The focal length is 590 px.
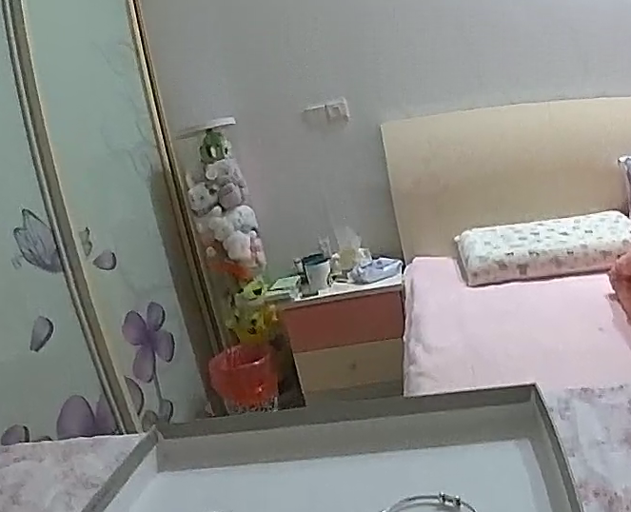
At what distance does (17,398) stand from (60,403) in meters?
0.172

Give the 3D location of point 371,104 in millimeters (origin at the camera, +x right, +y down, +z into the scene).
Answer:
(214, -611, 2273)

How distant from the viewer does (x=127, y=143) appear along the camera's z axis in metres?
2.117

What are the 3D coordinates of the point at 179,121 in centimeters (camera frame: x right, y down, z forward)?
(-56.8, -58.8, 240.4)

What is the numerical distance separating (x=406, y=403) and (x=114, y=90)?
1994 mm

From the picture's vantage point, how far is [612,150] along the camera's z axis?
2060 millimetres

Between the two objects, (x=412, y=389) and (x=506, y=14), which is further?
(x=506, y=14)

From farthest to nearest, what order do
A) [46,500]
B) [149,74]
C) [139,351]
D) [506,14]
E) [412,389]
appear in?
[149,74] → [506,14] → [139,351] → [412,389] → [46,500]

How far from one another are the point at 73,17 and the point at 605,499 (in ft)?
6.977

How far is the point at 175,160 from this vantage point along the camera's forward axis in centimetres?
238.4

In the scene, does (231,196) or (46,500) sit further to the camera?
(231,196)

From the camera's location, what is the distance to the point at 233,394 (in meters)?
2.104

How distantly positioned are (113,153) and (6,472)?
5.371 ft

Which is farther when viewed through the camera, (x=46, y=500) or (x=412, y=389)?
(x=412, y=389)

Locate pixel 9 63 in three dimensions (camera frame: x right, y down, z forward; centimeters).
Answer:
(-88.5, -62.0, 150.6)

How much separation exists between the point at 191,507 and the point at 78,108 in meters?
1.735

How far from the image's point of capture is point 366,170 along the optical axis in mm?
2321

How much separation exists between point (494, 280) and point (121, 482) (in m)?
1.583

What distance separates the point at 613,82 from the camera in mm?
2078

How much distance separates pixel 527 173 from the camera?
7.028 feet

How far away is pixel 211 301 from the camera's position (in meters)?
2.574

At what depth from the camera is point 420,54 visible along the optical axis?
2.205 metres

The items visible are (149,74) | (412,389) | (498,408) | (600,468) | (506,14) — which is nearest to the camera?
(600,468)
